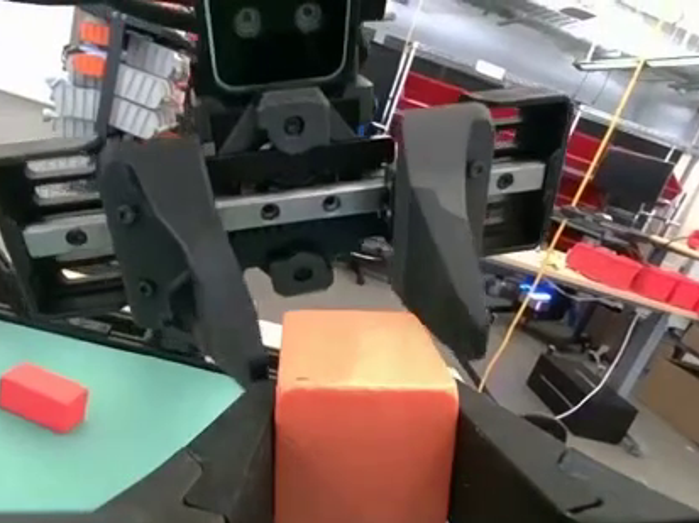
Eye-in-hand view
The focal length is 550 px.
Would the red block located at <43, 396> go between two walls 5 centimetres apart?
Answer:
Yes.
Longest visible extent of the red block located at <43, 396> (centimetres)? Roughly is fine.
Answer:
7 centimetres.
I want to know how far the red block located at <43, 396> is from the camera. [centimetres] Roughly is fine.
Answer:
40 centimetres.
